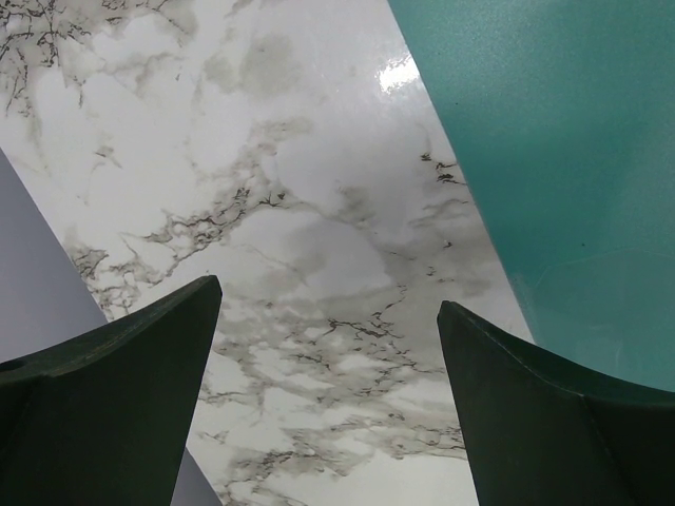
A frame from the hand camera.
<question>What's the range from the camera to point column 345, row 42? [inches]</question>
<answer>About 5.7 in.</answer>
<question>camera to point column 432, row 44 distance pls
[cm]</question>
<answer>About 13.4 cm.</answer>
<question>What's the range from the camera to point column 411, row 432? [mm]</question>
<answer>About 212 mm.</answer>
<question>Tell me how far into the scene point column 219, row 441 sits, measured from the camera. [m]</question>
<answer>About 0.294 m.</answer>
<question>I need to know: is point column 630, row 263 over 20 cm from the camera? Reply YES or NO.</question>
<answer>NO.</answer>
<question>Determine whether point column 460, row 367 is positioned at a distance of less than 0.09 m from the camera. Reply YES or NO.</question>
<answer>NO.</answer>
